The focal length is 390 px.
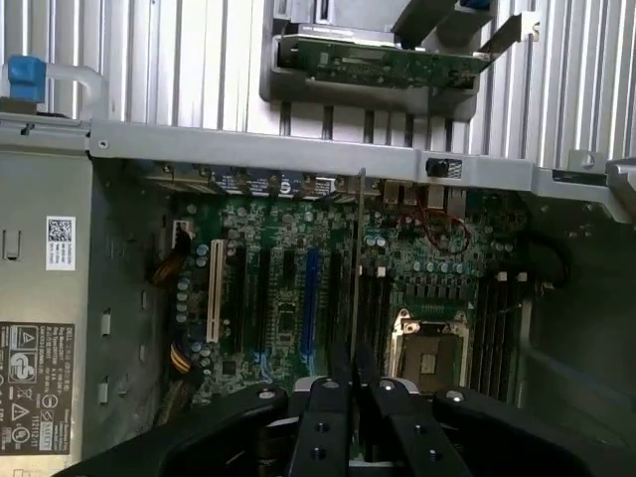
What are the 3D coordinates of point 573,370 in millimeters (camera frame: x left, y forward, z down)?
(-207, 312, 103)

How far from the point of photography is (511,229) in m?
0.37

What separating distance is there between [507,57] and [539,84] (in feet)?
0.14

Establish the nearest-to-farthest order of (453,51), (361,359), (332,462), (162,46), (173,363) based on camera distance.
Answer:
(332,462) < (361,359) < (173,363) < (162,46) < (453,51)

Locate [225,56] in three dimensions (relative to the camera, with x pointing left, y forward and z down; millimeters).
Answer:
(82, 347, -167)

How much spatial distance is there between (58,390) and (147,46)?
286 mm

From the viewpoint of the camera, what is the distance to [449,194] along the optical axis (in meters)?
0.33

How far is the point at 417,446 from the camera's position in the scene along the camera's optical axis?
0.08 metres

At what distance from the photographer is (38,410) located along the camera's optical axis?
7.32 inches

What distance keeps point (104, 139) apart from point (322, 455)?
0.17 m

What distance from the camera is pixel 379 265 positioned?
346 millimetres

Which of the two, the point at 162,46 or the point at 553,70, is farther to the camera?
the point at 553,70

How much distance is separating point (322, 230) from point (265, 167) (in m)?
0.16

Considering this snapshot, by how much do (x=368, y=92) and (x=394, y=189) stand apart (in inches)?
3.75

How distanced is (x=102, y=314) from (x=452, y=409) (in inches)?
7.34

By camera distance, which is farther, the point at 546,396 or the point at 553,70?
the point at 553,70

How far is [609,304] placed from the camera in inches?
11.12

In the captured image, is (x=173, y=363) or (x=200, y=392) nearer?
(x=173, y=363)

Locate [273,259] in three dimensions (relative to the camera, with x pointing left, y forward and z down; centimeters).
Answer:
(3.8, 34.4, 1.5)

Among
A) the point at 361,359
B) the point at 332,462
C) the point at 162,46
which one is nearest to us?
the point at 332,462

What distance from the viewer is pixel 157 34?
0.34m

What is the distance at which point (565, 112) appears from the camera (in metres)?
0.39

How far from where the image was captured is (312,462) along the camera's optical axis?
0.238 ft
